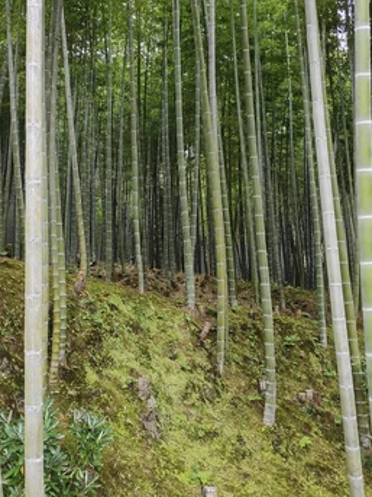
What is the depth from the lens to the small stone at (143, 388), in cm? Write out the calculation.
Edge pixels: (142, 376), (145, 401)
Real size parallel to the image plane ≈ 18.3 cm
Size in pixels = sqrt((145 - 142)^2 + (401 - 376)^2) = 25 px
Focal length ≈ 560 px
Distance = focal length * real size / size in pixels = 560 * 18.3 / 25 = 409.9 cm
